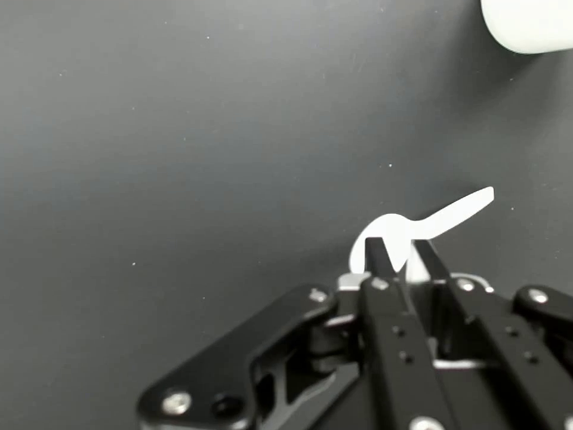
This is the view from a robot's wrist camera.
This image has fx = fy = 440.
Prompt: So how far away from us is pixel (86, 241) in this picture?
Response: 9.9 inches

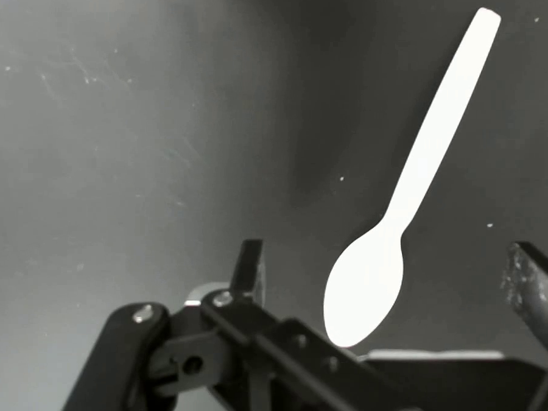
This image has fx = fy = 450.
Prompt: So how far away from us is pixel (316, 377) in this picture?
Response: 3.2 inches

